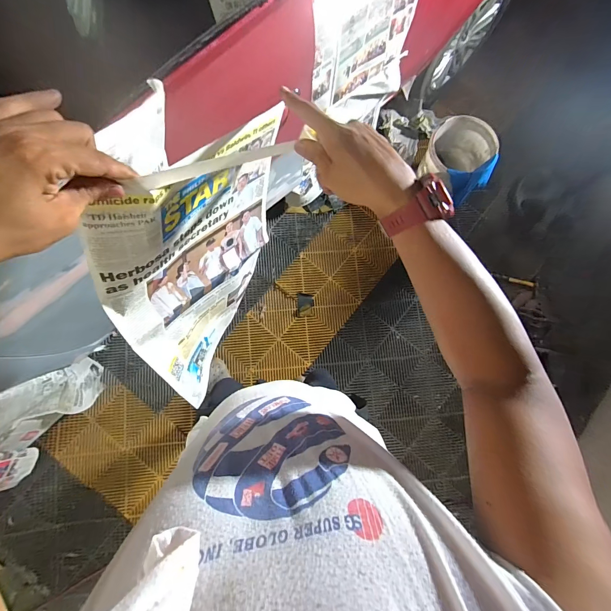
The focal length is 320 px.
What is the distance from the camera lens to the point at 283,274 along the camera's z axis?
161.2cm

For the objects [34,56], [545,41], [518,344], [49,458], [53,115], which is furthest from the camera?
[545,41]

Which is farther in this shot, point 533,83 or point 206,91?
point 533,83

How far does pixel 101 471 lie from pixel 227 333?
792mm

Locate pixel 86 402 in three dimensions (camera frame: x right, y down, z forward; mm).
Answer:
(-912, 402, 1325)

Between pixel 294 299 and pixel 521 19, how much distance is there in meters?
1.771

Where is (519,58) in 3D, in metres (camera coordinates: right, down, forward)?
(1.089, -1.255, 1.618)

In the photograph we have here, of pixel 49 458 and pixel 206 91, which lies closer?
pixel 206 91

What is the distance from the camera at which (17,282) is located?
2.238 feet

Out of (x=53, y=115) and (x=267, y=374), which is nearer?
(x=53, y=115)

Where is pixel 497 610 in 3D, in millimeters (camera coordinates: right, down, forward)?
(114, 182, 190)

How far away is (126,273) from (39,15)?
1.253 m

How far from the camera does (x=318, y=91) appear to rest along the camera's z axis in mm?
939

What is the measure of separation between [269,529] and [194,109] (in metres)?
0.750

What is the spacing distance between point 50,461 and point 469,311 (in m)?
1.743

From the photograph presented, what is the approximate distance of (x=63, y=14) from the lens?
1055 mm

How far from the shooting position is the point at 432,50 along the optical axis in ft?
4.266

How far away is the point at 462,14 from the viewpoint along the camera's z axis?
1221 millimetres

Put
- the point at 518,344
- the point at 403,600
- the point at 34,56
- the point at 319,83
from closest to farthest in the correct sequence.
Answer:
the point at 403,600, the point at 518,344, the point at 319,83, the point at 34,56

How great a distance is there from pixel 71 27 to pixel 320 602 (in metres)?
1.658

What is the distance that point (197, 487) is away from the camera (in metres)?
0.293

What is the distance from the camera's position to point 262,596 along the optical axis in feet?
0.644

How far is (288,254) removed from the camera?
64.11 inches
